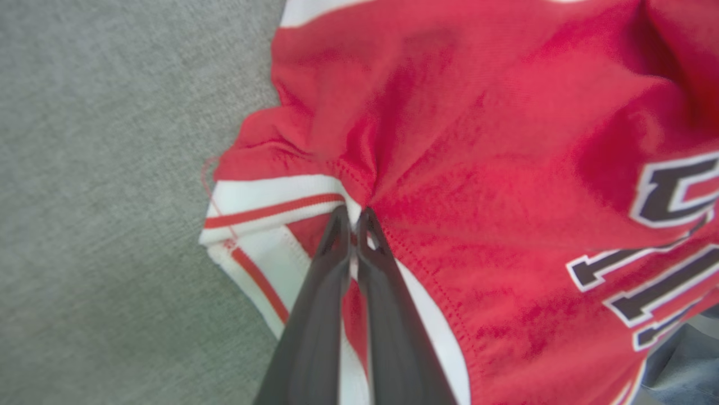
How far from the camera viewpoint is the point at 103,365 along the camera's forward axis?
0.282 ft

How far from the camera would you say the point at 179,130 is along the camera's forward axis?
80mm

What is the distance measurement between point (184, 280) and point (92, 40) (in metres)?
0.076

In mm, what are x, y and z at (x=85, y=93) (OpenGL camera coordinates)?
(-79, 30, -75)

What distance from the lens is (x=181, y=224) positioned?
0.084 meters

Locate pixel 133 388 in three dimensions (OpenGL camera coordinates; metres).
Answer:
(-0.077, -0.066, -0.089)

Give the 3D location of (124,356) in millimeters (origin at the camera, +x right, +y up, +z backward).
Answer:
(-78, -53, -87)

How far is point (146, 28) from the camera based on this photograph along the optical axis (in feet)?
0.247

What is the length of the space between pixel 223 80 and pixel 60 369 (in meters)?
0.109

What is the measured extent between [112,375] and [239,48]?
11.5 centimetres

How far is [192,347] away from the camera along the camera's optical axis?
9.0 cm

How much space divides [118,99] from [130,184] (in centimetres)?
2.5

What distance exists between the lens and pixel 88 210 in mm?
79

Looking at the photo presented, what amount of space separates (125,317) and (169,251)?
2.7 centimetres

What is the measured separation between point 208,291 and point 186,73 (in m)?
0.068

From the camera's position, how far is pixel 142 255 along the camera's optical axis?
0.083m

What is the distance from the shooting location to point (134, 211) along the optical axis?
81 millimetres

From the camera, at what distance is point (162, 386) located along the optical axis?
91 mm
